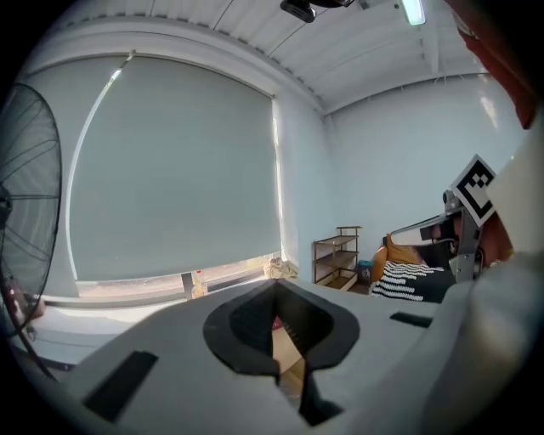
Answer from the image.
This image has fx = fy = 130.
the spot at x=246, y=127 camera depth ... 112.6 cm
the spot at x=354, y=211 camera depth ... 170.2 cm
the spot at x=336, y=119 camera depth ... 177.0 cm
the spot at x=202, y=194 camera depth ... 85.7 cm
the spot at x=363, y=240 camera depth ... 160.5 cm
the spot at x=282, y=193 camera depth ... 133.8 cm
